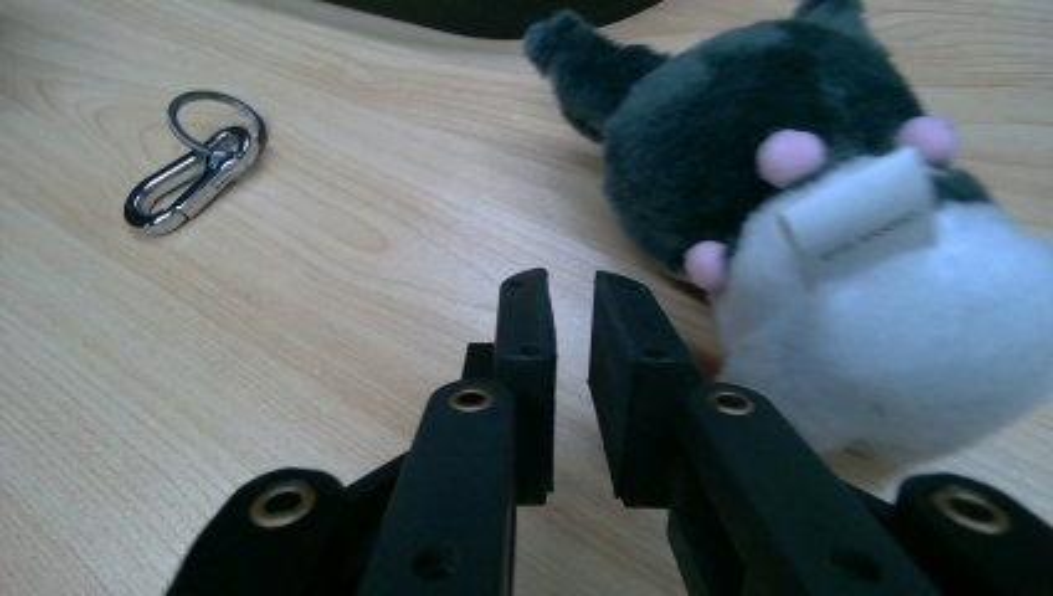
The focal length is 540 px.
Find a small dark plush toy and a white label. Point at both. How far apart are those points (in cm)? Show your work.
Small dark plush toy: at (920, 304), depth ≈ 7.8 cm
White label: at (858, 219), depth ≈ 8.0 cm
Difference in the image plane ≈ 1.5 cm
Depth difference = 8.0 - 7.8 = 0.2 cm
Straight-line distance = √(difference in the image plane² + depth difference²) = √(1.5² + 0.2²) = 1.5 cm
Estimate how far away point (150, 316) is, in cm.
15.7
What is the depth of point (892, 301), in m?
0.080
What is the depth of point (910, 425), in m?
0.085
